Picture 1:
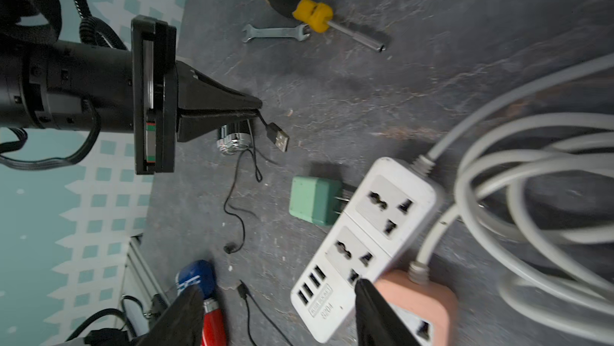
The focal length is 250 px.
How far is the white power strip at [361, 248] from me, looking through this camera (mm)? About 201 millimeters
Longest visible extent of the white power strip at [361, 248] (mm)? About 157 millimeters
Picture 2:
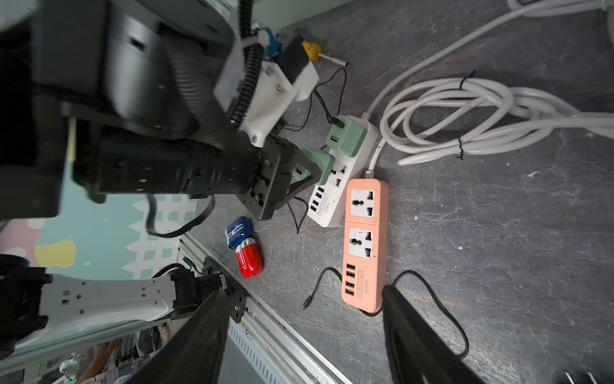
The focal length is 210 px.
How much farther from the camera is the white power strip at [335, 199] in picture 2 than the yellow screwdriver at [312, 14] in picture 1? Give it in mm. 51 millimeters
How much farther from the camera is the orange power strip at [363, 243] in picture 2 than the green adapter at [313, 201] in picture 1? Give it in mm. 40 millimeters
